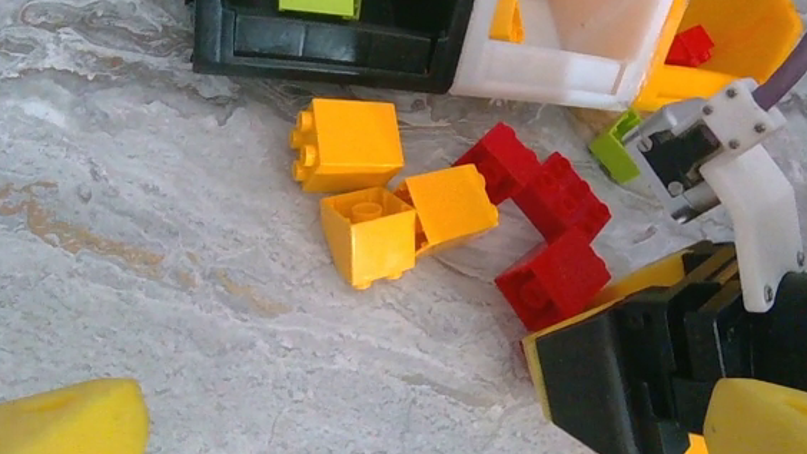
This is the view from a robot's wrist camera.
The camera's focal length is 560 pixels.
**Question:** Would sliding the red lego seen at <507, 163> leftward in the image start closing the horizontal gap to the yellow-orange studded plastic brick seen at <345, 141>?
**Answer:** yes

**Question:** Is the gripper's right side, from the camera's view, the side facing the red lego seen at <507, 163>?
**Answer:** yes

